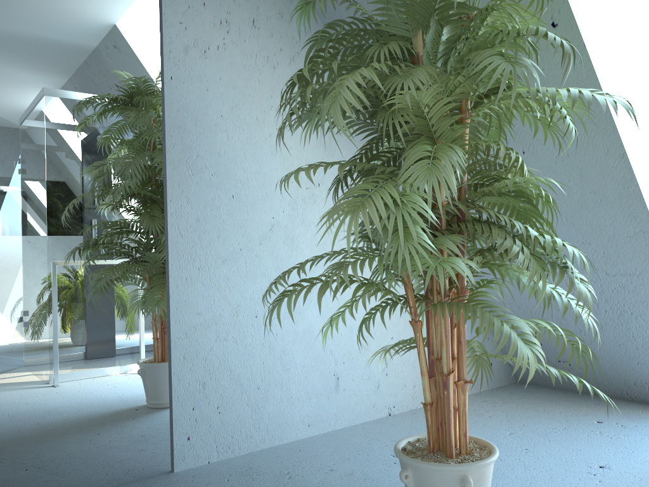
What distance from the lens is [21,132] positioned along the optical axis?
1.92 m

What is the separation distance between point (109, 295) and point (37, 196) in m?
0.42

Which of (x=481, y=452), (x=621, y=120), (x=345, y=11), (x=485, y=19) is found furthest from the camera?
(x=345, y=11)

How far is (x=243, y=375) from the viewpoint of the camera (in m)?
2.36

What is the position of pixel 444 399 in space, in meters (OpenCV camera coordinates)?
(0.32, 0.42, 1.52)

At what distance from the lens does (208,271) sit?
2289 millimetres

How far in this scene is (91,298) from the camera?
2027 mm

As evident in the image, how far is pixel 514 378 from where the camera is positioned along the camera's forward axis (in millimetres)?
3497

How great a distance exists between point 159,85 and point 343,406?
1.64 m

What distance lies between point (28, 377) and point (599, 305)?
2.46m

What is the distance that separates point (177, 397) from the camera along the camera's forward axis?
2.19 m

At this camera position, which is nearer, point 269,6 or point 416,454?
point 416,454

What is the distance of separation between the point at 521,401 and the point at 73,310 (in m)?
2.30

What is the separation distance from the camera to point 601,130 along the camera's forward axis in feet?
7.05

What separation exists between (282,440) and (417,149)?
1624mm

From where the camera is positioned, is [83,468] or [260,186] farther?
[260,186]

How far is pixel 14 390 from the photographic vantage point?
187cm

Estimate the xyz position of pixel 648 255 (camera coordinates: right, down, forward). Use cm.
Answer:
(136, 5, 236)

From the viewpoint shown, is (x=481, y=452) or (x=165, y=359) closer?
(x=481, y=452)

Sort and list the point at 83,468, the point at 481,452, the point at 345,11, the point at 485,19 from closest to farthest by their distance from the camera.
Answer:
the point at 485,19, the point at 481,452, the point at 83,468, the point at 345,11

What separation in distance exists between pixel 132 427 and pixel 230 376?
0.42 meters

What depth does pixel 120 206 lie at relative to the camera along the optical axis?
2103 millimetres

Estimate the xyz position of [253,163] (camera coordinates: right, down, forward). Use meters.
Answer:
(-0.31, -0.35, 2.44)
